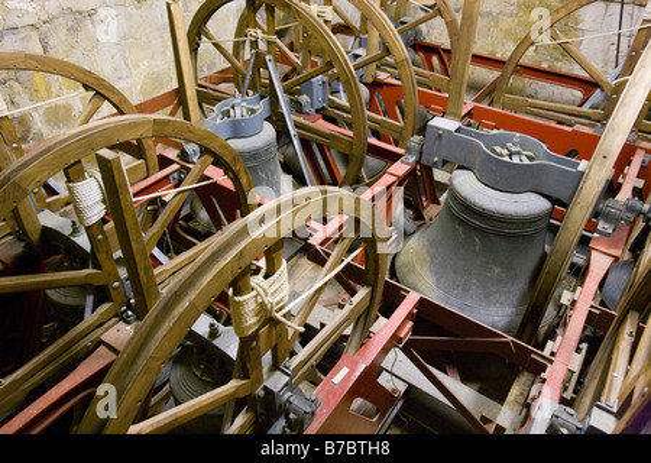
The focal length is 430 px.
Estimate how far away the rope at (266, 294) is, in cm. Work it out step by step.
Edges: (283, 260), (302, 331)
Physical size ≈ 19.4 cm
Size in the image = √((302 - 283)² + (331 - 260)²) = 73 px
Depth = focal length · physical size / size in the image = 430 · 19.4 / 73 = 114.3 cm
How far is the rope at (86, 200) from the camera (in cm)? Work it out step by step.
Edges: (85, 172), (99, 220)
Physical size ≈ 18.2 cm
Size in the image = √((99 - 85)² + (220 - 172)²) = 50 px
Depth = focal length · physical size / size in the image = 430 · 18.2 / 50 = 156.5 cm
